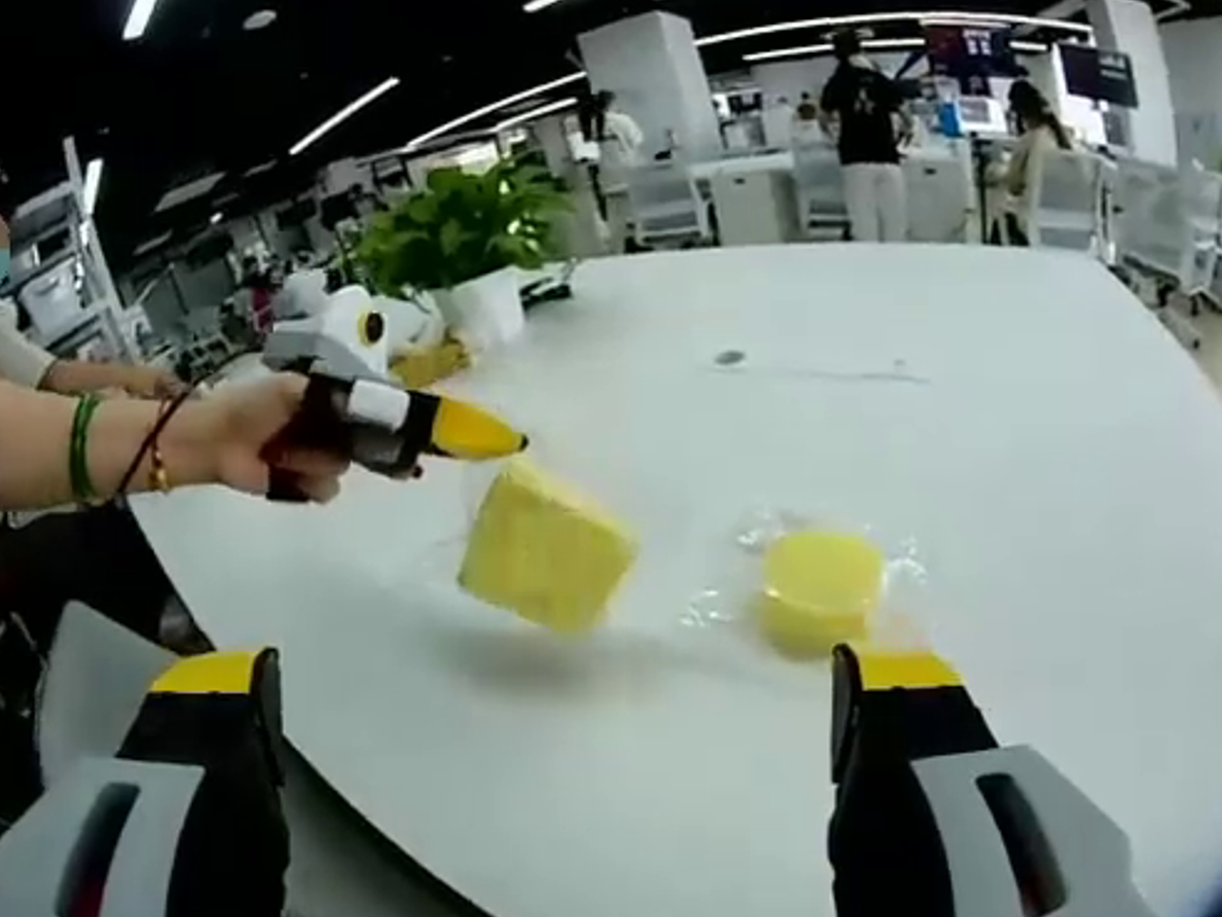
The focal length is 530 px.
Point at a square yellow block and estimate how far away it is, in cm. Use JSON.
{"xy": [547, 557], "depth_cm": 26.8}
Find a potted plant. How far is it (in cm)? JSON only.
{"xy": [460, 239], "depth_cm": 74.3}
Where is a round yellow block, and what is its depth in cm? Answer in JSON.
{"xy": [825, 575], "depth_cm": 26.5}
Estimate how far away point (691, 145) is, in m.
4.734
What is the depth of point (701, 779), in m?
0.218
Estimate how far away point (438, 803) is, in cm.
23.8
